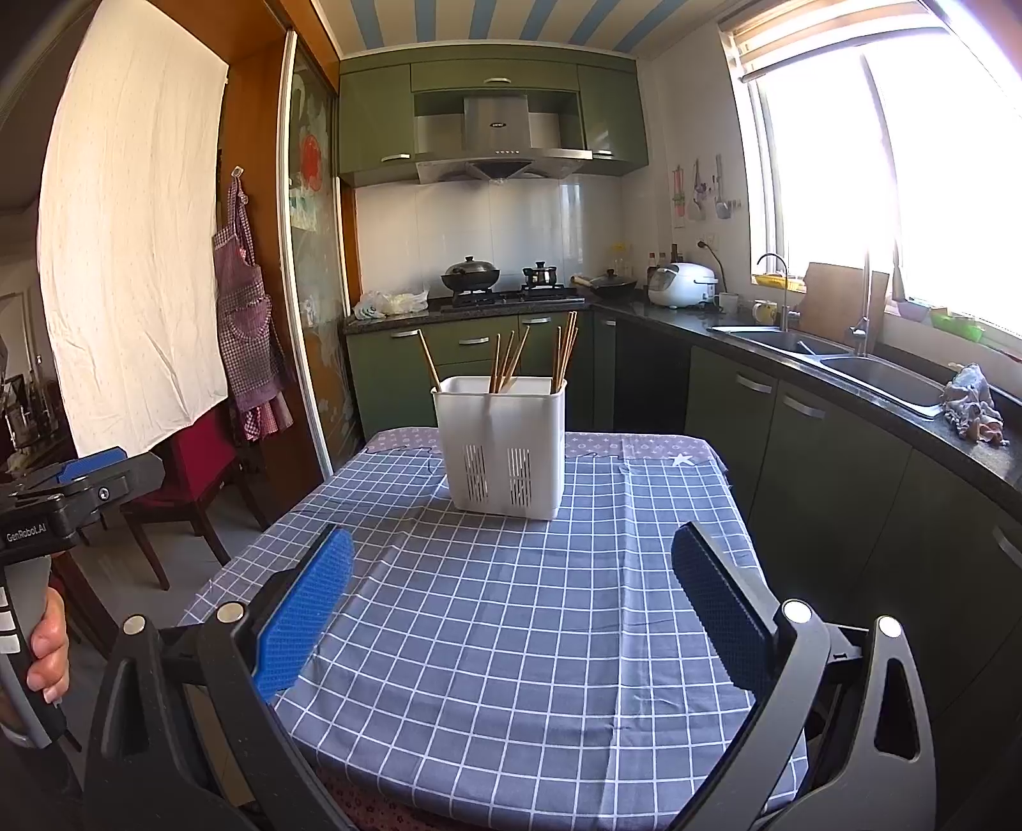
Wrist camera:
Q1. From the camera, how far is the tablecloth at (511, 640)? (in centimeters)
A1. 29.8 cm.

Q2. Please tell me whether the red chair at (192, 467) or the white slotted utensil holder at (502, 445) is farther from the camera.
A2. The red chair, by depth.

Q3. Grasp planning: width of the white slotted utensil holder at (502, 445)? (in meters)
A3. Maybe 0.141 m.

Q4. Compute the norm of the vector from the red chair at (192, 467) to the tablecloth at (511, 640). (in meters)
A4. My estimate is 1.329 m.

